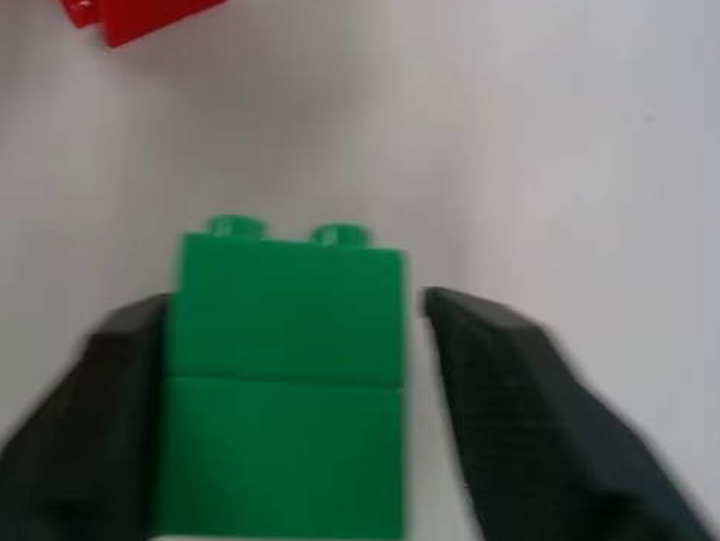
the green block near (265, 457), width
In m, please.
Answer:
About 0.02 m.
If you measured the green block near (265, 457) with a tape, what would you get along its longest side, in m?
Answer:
Maybe 0.03 m.
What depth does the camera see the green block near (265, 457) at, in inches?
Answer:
Depth: 3 in.
